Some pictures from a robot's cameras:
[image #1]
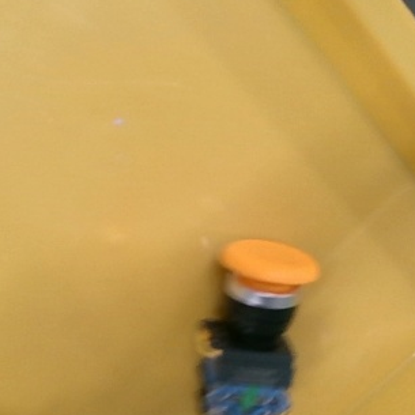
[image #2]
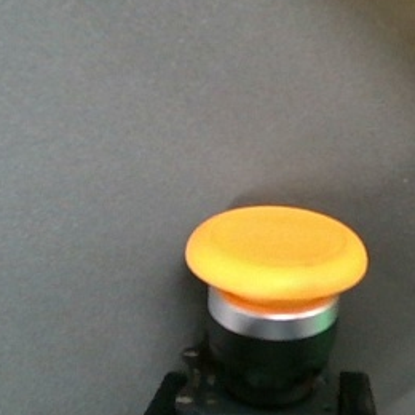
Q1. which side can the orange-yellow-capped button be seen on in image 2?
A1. right

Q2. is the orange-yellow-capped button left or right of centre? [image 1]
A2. right

